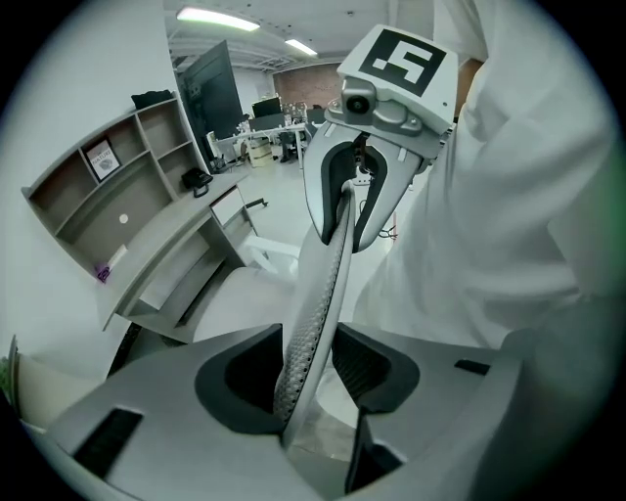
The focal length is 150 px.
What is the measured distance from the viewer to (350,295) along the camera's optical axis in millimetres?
992

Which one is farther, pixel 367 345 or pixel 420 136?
pixel 420 136

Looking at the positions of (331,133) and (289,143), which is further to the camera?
(289,143)

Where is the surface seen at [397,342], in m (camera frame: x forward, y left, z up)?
(0.061, -0.044, -0.046)

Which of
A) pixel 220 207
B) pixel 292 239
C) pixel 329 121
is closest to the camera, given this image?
pixel 329 121

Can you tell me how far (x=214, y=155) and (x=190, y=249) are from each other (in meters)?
3.48

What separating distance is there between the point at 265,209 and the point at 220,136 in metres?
2.73

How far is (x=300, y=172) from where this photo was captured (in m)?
2.46

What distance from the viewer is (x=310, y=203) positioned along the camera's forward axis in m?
0.13

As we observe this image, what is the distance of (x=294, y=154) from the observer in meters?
2.94

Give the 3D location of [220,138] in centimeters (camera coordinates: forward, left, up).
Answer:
(260.2, 208.7, 260.6)

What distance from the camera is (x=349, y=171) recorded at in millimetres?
155

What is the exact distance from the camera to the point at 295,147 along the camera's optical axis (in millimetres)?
2804

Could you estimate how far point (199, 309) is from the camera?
0.96 metres

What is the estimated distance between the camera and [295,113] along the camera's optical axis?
1972mm

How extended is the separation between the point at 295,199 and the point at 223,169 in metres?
0.92

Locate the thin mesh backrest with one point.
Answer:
[328, 263]

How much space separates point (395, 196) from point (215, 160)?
5.729 feet

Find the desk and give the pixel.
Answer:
(165, 245)
